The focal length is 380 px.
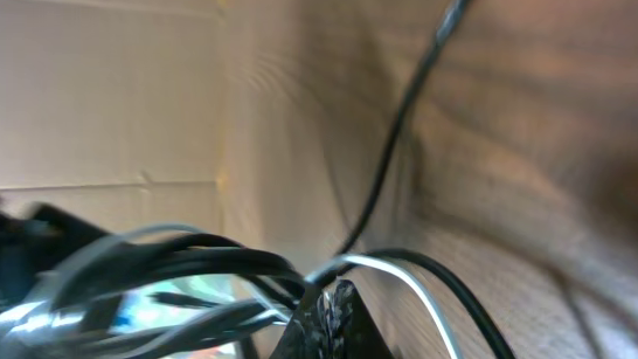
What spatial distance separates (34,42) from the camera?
0.73m

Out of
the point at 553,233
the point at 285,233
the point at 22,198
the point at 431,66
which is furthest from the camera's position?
the point at 22,198

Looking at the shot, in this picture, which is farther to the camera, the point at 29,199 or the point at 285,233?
the point at 29,199

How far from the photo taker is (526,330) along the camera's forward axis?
0.365 ft

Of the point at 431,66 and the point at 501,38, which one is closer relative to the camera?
the point at 501,38

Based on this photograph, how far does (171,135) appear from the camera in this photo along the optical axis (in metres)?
0.87

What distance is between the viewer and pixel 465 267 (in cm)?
13.5

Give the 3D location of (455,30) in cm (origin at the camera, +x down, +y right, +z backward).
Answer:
(-5.4, 4.9, -13.6)

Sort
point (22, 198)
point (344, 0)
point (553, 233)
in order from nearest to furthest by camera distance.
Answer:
point (553, 233) < point (344, 0) < point (22, 198)

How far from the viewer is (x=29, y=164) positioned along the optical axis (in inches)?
31.22

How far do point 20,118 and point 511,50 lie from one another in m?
0.93

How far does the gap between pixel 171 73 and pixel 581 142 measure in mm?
865

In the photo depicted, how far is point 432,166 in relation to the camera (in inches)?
5.94

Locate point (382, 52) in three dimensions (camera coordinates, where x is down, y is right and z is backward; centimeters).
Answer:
(-6.2, 3.1, -18.4)

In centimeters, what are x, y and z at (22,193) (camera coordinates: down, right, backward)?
(3.0, -63.4, -80.7)

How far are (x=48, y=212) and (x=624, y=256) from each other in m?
0.26

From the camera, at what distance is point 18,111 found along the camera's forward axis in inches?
29.85

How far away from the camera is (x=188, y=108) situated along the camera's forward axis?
868 mm

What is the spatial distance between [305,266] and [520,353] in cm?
21.5

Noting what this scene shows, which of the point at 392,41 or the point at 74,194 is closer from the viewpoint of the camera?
the point at 392,41

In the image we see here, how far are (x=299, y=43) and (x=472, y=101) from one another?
21.3 centimetres

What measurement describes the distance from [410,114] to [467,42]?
4.1cm

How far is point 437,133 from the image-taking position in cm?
14.8
